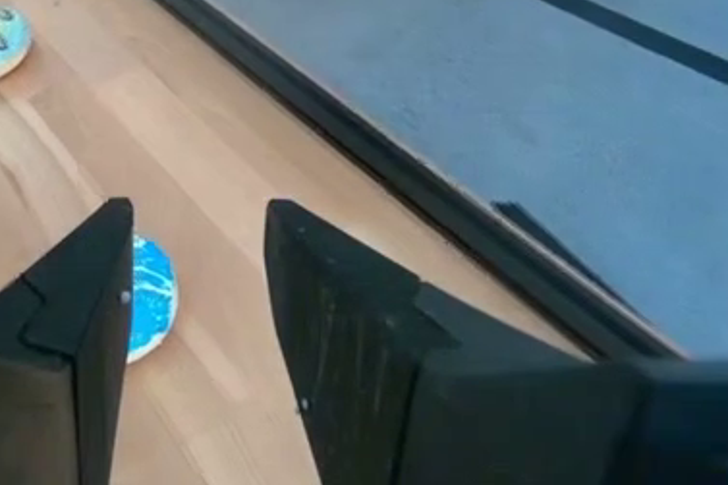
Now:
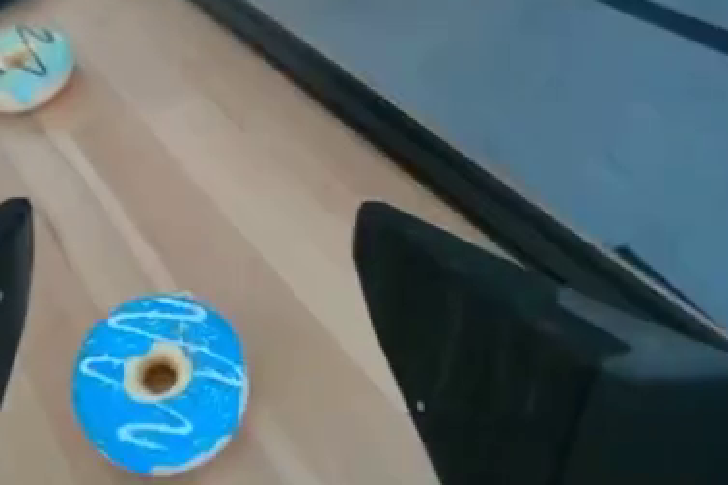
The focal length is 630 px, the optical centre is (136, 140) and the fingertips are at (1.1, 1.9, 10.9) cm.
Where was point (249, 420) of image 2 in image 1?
[179, 322]
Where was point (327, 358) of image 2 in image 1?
[242, 275]
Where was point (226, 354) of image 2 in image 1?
[159, 271]
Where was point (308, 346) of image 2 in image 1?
[227, 267]
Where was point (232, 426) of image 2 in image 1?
[164, 326]
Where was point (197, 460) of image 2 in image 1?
[139, 351]
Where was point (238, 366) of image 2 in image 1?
[169, 280]
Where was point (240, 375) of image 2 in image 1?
[170, 288]
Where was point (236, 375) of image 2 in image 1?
[167, 287]
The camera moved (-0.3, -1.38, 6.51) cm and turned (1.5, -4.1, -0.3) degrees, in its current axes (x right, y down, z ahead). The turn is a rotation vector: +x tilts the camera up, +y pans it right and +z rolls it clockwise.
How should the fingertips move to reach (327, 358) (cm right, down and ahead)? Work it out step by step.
In image 1: (242, 275)
Lens distortion: small
Without the rotation = (242, 275) rotated by (-1.5, 4.1, 0.3) degrees = (289, 295)
Shift in y = 295 - 358 = -63 px
Pixels from centre = 295 - 140 = 155 px
Depth = (focal length × move down - pixels from centre × move ahead) / shift = (630 × (-1.38) - 155 × 6.51) / (-63) = (-869.4 - 1009.05) / (-63) = -1878.45 / (-63) = 29.8 cm
Right of the camera = (x - centre x) × depth / focal length = (327 - 136) × 29.8 / 630 = 9.0 cm
Down from the camera = (y - centre y) × depth / focal length = (358 - 140) × 29.8 / 630 = 10.3 cm
From the fingertips = (right, down, depth) - fingertips = (9.0, 10.3, 29.8) - (1.1, 1.9, 10.9) = (7.9, 8.4, 18.9) cm
Between the fingers? no
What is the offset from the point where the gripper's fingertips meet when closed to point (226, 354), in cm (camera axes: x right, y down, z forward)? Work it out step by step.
In image 1: (159, 271)
Lens distortion: small
Without the rotation = (159, 271) rotated by (-1.5, 4.1, 0.3) degrees = (204, 289)
Shift in y = 289 - 354 = -65 px
Pixels from centre = 289 - 140 = 149 px
Depth = (focal length × move down - pixels from centre × move ahead) / shift = (630 × (-1.38) - 149 × 6.51) / (-65) = (-869.4 - 969.99) / (-65) = -1839.39 / (-65) = 28.3 cm
Right of the camera = (x - centre x) × depth / focal length = (226 - 136) × 28.3 / 630 = 4.0 cm
Down from the camera = (y - centre y) × depth / focal length = (354 - 140) × 28.3 / 630 = 9.6 cm
From the fingertips = (right, down, depth) - fingertips = (4.0, 9.6, 28.3) - (1.1, 1.9, 10.9) = (2.9, 7.7, 17.4) cm
Between the fingers? no
